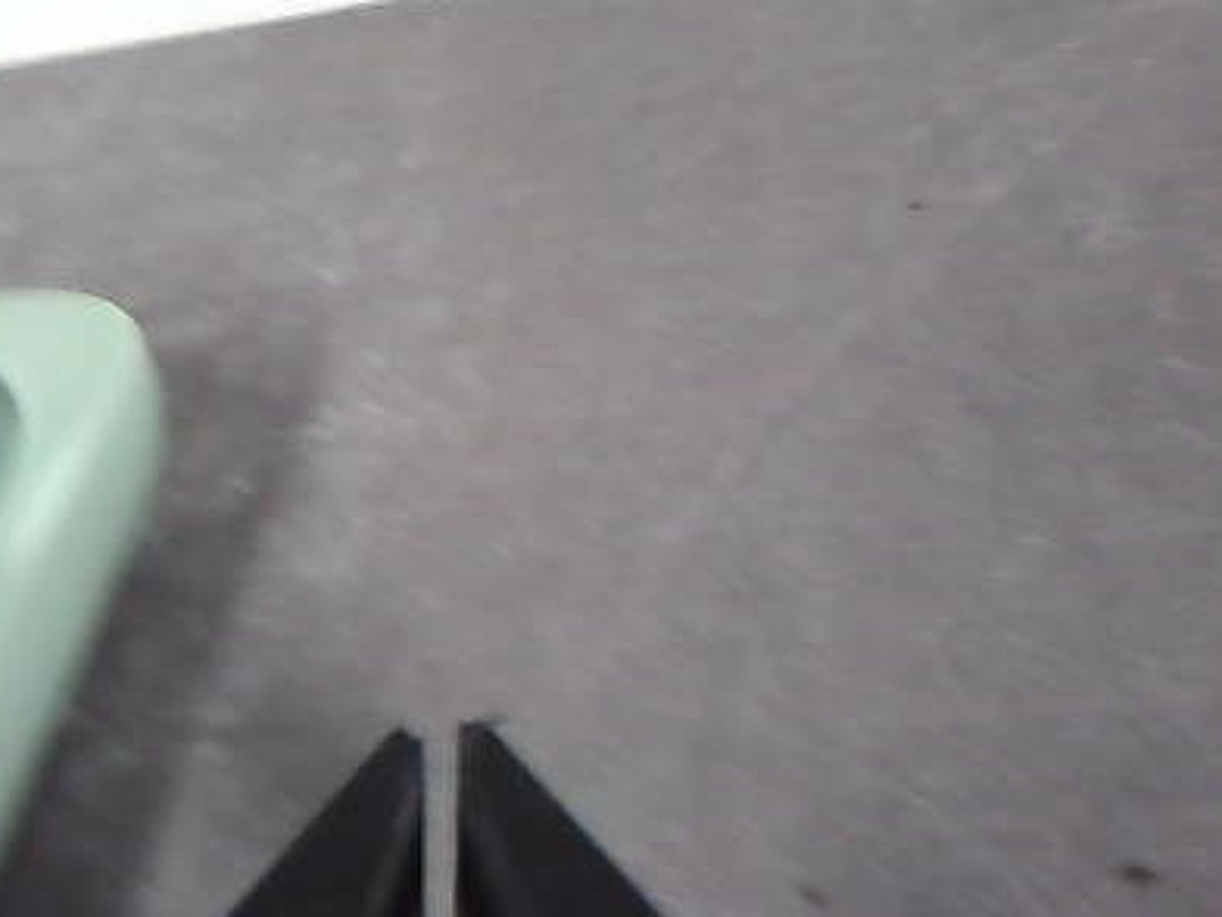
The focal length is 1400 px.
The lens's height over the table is 8.3 inches.
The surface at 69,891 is 0.0 inches above the table.
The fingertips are 4.7 inches off the table.
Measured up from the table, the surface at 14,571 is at 2.1 inches.
